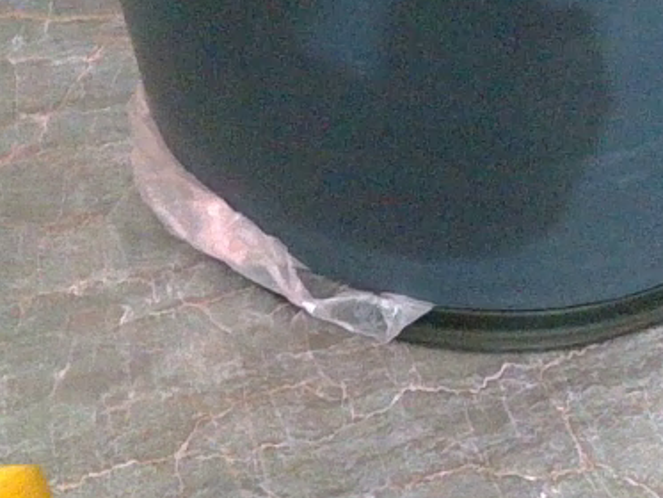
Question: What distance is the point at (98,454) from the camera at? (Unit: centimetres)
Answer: around 17.4 cm

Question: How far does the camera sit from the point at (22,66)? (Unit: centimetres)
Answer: around 27.5 cm

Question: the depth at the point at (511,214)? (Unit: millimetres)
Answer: around 149 mm

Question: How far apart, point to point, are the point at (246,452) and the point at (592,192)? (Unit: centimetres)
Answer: around 10.1 cm

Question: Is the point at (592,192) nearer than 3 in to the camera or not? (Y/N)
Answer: N

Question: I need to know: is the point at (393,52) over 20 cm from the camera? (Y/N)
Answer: N

